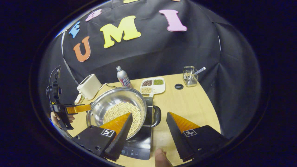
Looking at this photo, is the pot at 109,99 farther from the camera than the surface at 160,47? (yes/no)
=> No.
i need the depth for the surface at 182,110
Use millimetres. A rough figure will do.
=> Its depth is about 278 millimeters.
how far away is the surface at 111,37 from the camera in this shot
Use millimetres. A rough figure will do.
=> 420 millimeters or so.
